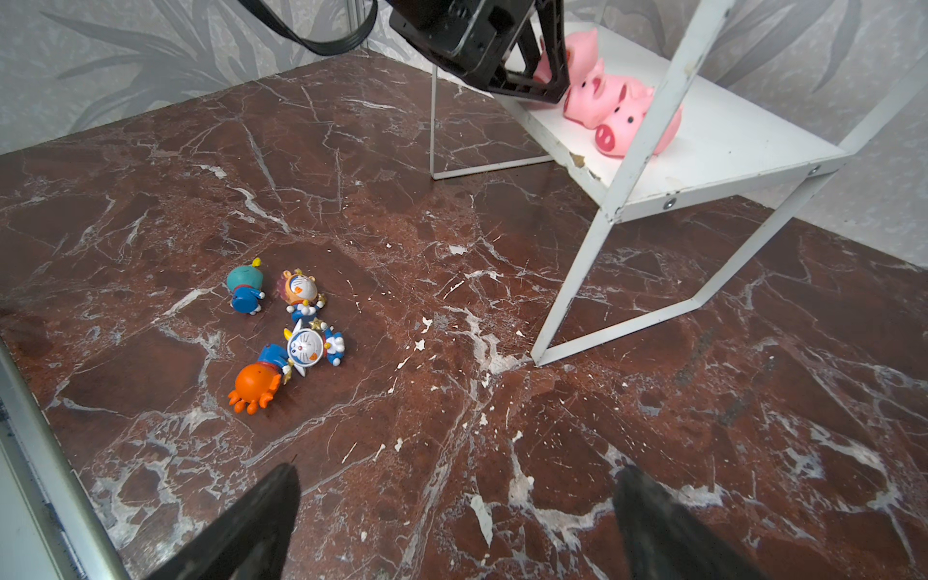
Which of the orange-headed figurine at (253, 384) or the teal-headed figurine at (244, 288) has the larger y coordinate if y increases upward in the image?
Answer: The teal-headed figurine.
Should a centred tool travel away from or towards the right side of the frame to grab the white-gold figurine at (311, 346)?
Answer: Away from.
Suppose a robot drags the white-gold figurine at (311, 346) a little to the left. Relative to the image, is that toward the centre or away from the centre?
Answer: Away from the centre.
